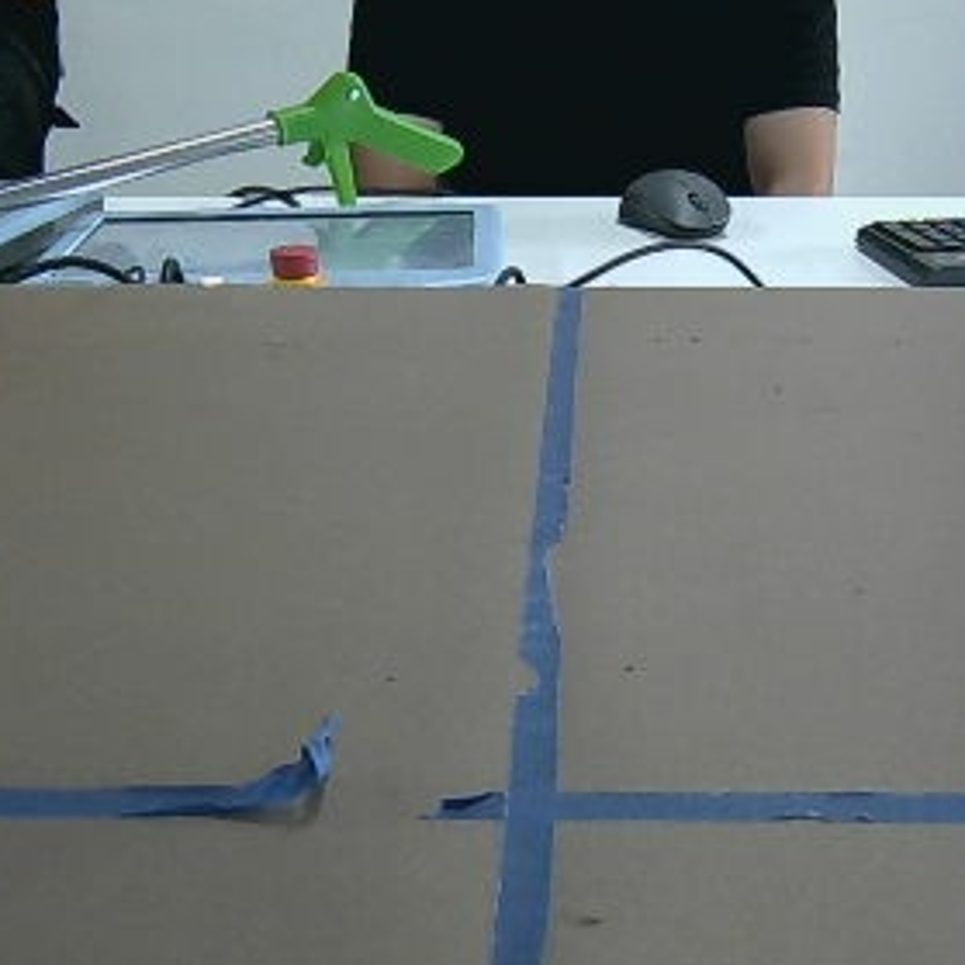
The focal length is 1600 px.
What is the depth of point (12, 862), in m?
0.302
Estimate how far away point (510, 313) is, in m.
0.644
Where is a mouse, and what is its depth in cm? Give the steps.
Pixel: (676, 202)
Edge pixels: (620, 204), (728, 204)
Apparent size = 728 - 620 = 108 px
Real size ≈ 8.5 cm
Distance = focal length × real size / apparent size = 1600 × 8.5 / 108 = 125.9 cm
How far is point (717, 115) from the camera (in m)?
1.521
